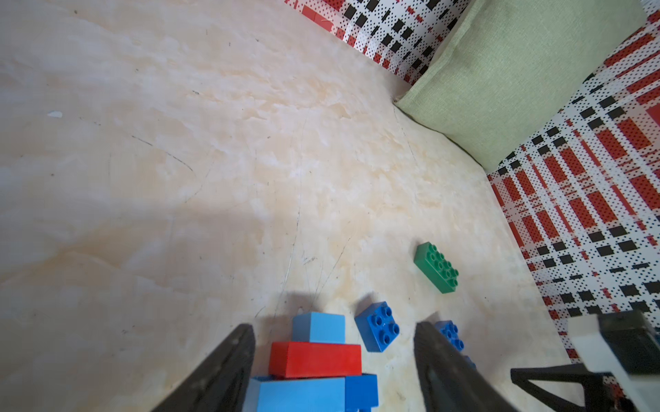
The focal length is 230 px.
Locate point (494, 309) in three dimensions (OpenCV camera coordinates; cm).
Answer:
(27.0, 16.6, 38.8)

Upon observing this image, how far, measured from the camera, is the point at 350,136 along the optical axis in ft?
1.144

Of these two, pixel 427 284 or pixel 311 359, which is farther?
pixel 427 284

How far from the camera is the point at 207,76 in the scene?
244mm

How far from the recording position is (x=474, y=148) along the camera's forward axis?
58.3 centimetres

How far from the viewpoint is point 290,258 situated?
0.216 m

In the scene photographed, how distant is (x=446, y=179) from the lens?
48.5 cm

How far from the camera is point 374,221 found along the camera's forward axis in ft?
0.997

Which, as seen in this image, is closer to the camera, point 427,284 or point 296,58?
point 427,284

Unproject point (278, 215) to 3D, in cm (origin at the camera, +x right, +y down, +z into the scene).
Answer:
(-5.3, 1.0, 22.8)

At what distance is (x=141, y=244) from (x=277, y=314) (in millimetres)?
109

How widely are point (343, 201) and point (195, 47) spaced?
0.228m

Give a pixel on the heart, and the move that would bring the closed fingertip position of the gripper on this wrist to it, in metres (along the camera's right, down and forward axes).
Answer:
[314, 358], offset (-0.013, 0.051, 0.067)

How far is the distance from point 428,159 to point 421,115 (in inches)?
3.45

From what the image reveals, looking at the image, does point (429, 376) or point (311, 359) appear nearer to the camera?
point (429, 376)

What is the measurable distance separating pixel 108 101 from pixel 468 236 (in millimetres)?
520

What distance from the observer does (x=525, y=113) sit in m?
0.498

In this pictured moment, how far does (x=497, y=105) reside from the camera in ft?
1.539
